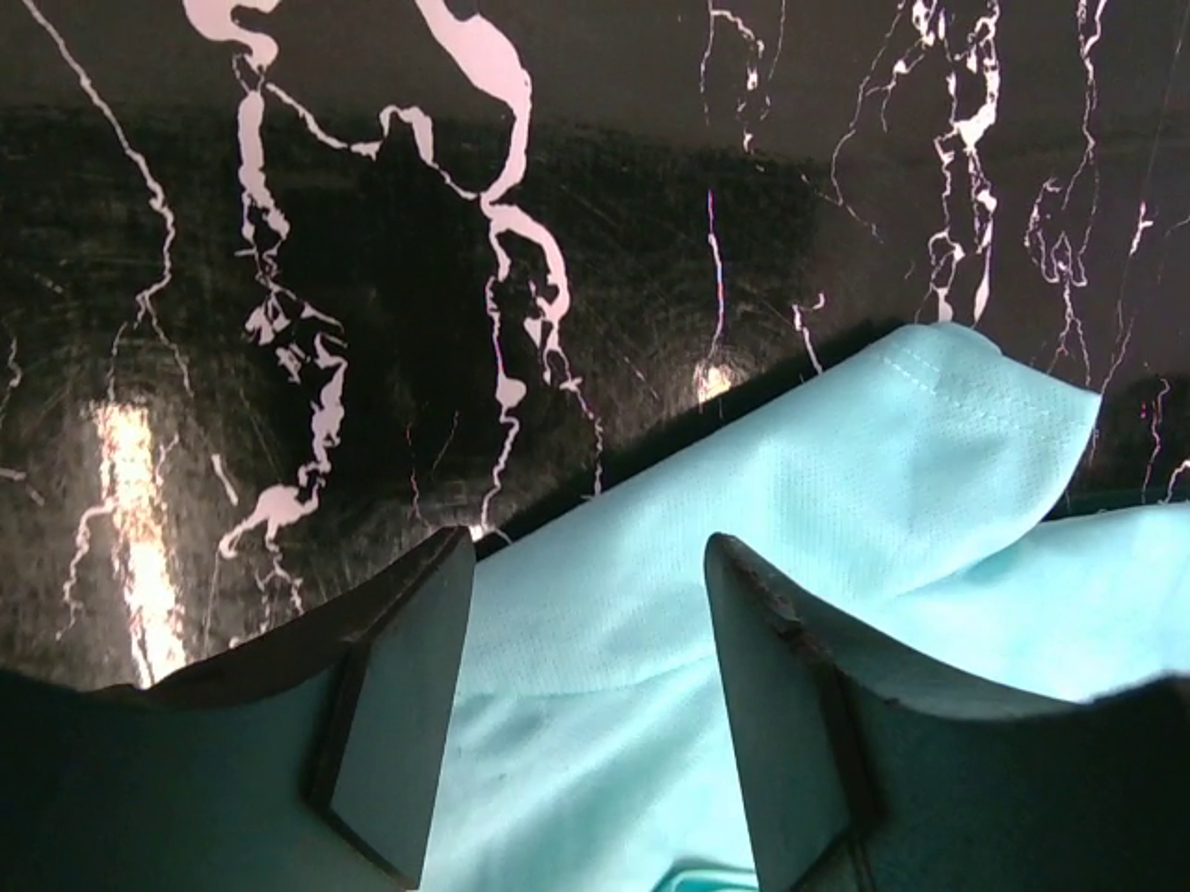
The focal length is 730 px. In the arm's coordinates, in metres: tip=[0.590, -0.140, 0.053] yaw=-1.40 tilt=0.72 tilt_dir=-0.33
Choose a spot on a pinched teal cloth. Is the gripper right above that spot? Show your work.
Pinched teal cloth: pixel (899, 478)
Spot straight below the gripper: (537, 500)
Error right in the picture ≈ 0.094 m
Error up in the picture ≈ 0.002 m
Picture right, in the arm's axes = (cos(yaw), sin(yaw)) = (cos(-1.40), sin(-1.40)) = (0.170, -0.985)
Picture up, in the arm's axes = (-sin(yaw), cos(yaw)) = (0.985, 0.170)
Move = error right × picture right + error up × picture up = 0.094 × (0.170, -0.985) + 0.002 × (0.985, 0.170) = (0.018, -0.092) m
Target = tip + move = (0.590, -0.140) + (0.018, -0.092) = (0.608, -0.232) m
Length of the move = √(0.018² + (-0.092)²) = 0.094 m
Lined up (within 0.02 m)? 0.094 ≥ 0.02, so no
